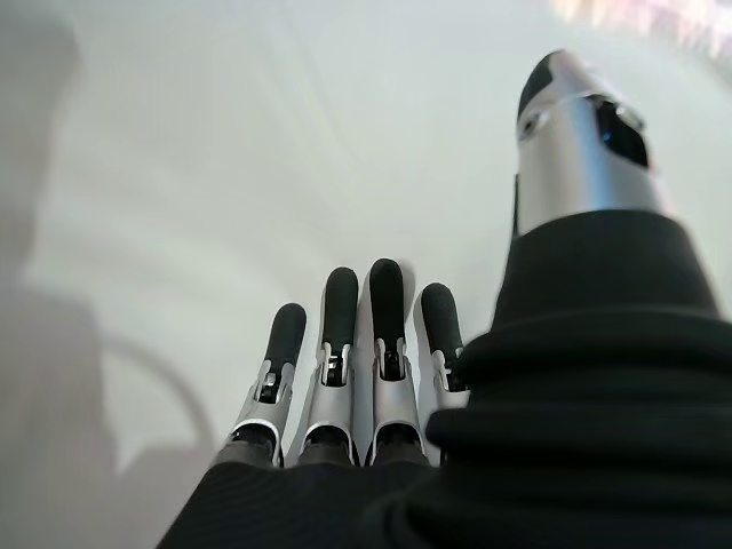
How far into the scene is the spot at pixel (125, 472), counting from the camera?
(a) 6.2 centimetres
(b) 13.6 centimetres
(b)

